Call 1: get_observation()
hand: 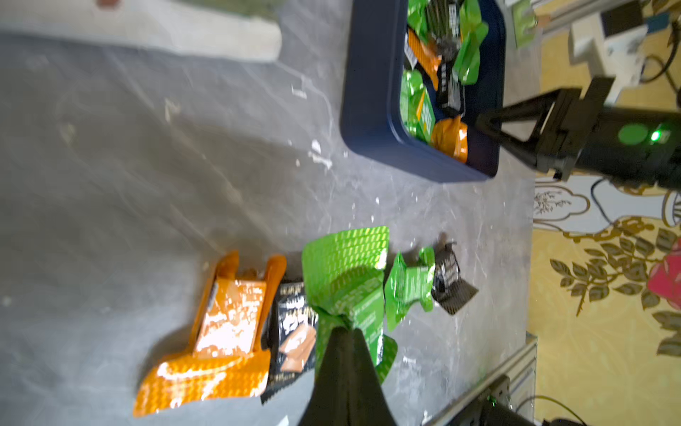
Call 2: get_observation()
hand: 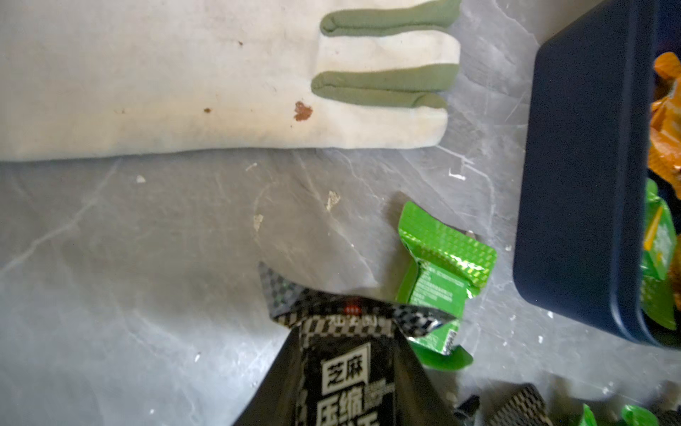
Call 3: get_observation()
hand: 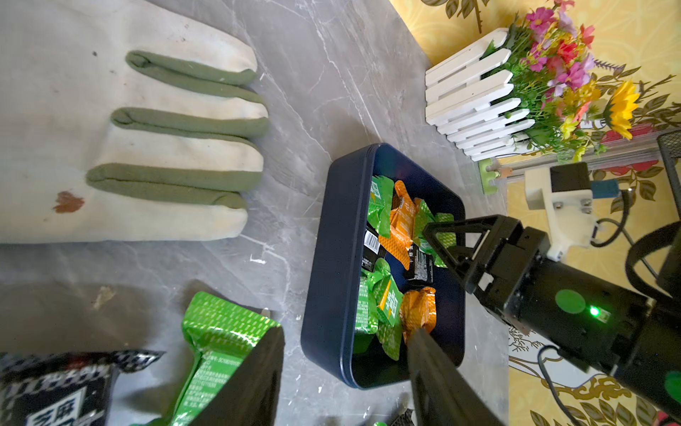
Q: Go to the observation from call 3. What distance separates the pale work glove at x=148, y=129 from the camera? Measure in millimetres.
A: 143 mm
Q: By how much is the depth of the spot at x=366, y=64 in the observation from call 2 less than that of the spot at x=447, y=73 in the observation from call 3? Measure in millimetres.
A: 235 mm
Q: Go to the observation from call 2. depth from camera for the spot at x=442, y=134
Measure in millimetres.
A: 146 mm
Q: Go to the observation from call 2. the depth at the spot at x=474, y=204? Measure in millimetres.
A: 161 mm
